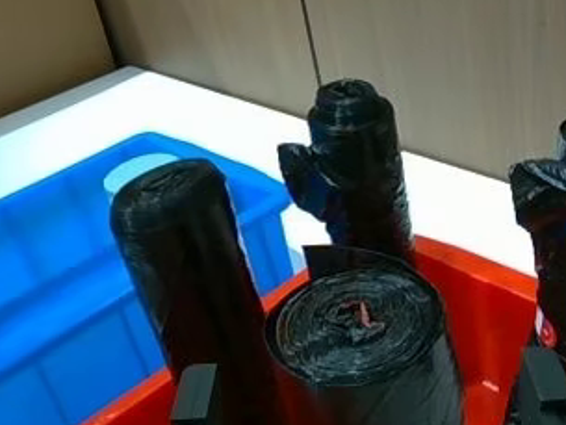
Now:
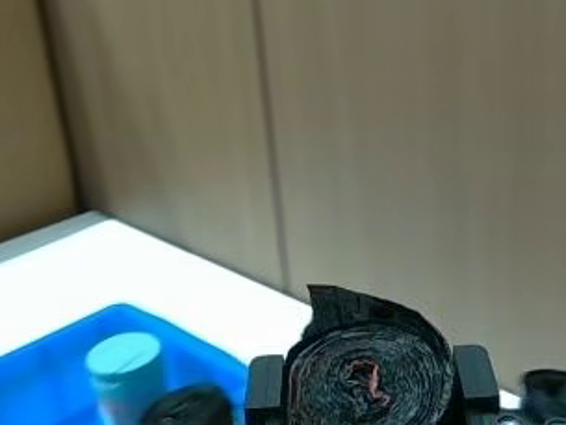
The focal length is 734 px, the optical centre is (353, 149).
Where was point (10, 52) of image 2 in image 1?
out of view
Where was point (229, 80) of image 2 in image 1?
out of view
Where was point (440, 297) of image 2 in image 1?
[486, 105]
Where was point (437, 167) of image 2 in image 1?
out of view
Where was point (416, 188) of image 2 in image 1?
out of view
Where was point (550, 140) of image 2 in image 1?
out of view
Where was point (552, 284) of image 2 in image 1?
out of view
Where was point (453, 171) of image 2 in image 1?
out of view
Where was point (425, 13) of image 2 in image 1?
out of view
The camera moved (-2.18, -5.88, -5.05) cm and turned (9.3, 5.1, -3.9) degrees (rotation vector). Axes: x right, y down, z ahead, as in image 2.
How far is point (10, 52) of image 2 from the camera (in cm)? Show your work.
Same point in image 1: out of view, so can't triangulate
Estimated depth ≈ 88.4 cm
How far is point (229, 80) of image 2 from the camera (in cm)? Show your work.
Same point in image 1: out of view, so can't triangulate
Estimated depth ≈ 69.3 cm
